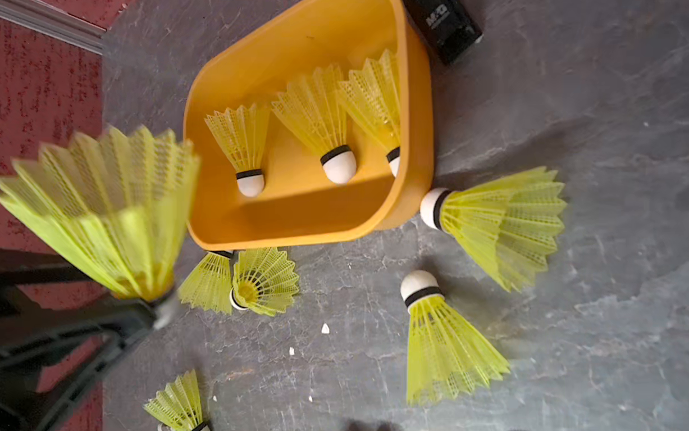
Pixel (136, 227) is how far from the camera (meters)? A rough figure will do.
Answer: about 0.13 m
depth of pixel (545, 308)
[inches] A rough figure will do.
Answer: about 9 in
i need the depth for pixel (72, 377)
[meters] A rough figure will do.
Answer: about 0.15 m
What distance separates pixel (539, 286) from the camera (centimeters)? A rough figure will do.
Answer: about 24 cm
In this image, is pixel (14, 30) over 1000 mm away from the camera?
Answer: no
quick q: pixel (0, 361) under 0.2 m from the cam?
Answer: yes
